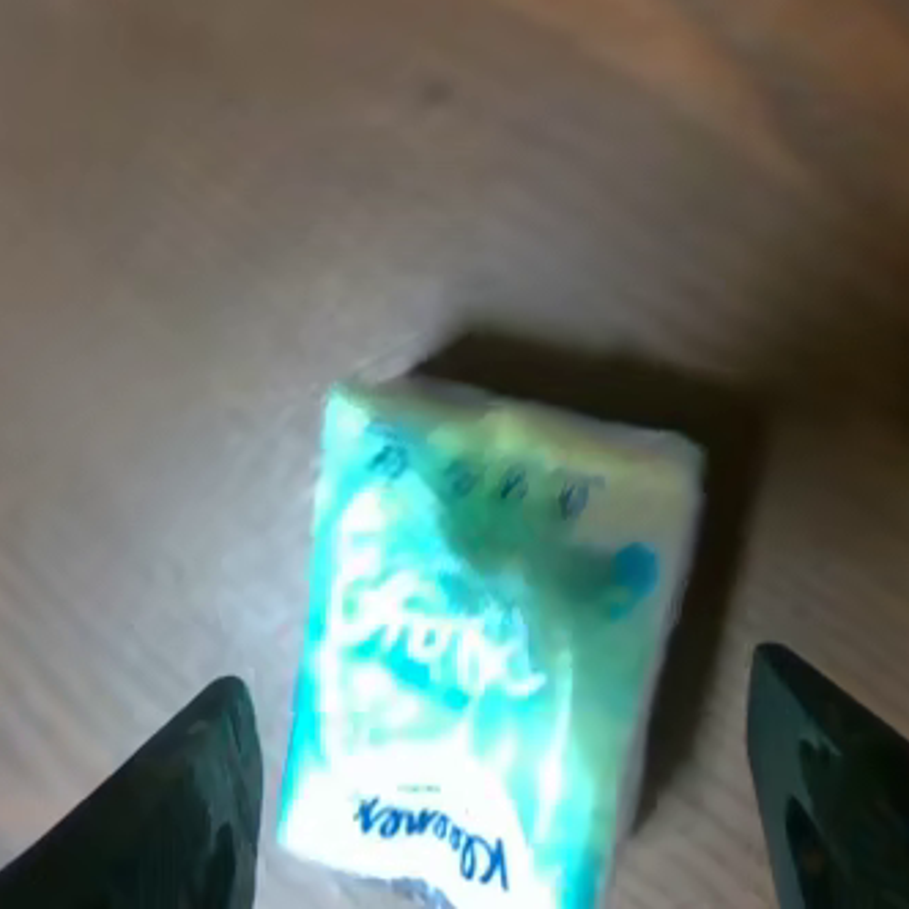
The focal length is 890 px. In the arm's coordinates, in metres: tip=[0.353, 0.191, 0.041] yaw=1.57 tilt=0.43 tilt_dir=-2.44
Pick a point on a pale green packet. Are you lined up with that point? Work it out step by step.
Pale green packet: pixel (505, 510)
Spot straight below the gripper: (520, 670)
Gap right in the picture ≈ -0.002 m
Gap up in the picture ≈ 0.021 m
Picture right, in the arm's axes = (cos(yaw), sin(yaw)) = (cos(1.57), sin(1.57)) = (0.001, 1.000)
Picture up, in the arm's axes = (-sin(yaw), cos(yaw)) = (-1.000, 0.001)
Move = gap right × picture right + gap up × picture up = -0.002 × (0.001, 1.000) + 0.021 × (-1.000, 0.001) = (-0.021, -0.002) m
New position = tip + move = (0.353, 0.191) + (-0.021, -0.002) = (0.332, 0.189) m
Distance to move = √((-0.021)² + (-0.002)²) = 0.021 m
Lined up (within 0.02 m)? 0.021 ≥ 0.02, so no
